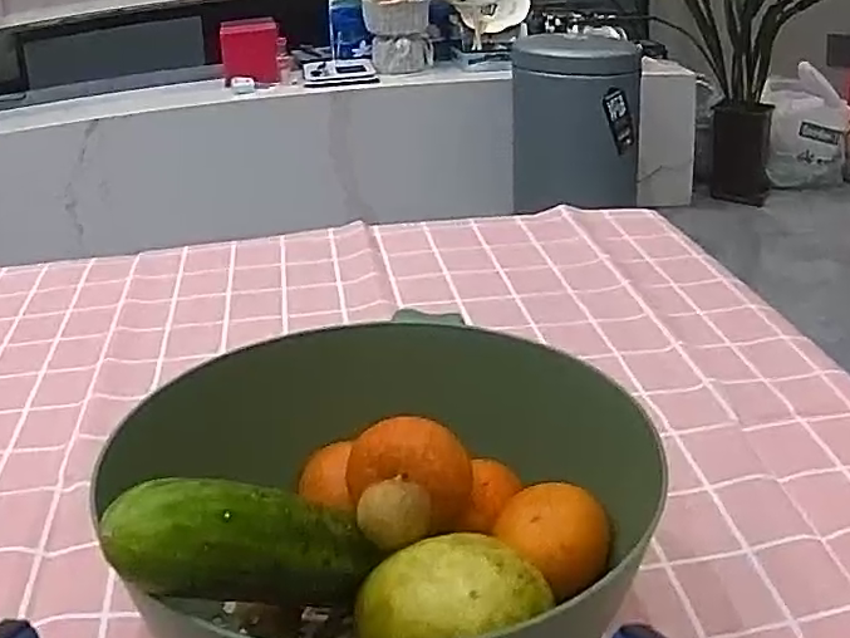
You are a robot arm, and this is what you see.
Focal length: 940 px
Prompt: Sliding the camera sideways to get the TV console out of the shot quickest, which way should it move, left or right?
Response: Right.

Prompt: Swiping on a touchscreen showing this image from the green cucumber straight over to the TV console, would the swipe go right or left?
Response: Left.

Prompt: Which side edge of the image does the green cucumber manage to be nearer to than the small brownish fruit @ 393,514, left or right?
Response: Left.

Prompt: If the TV console and the small brownish fruit @ 393,514 were lined up directly in front of the lens without changing how far each is from it, which would be at least partly hidden, the small brownish fruit @ 393,514 or the TV console?
Response: The TV console.

Prompt: After a pan to centre the grey bin @ 573,122 that goes twice as far as needed, on which side of centre does the grey bin @ 573,122 end up, right or left?
Response: Left.

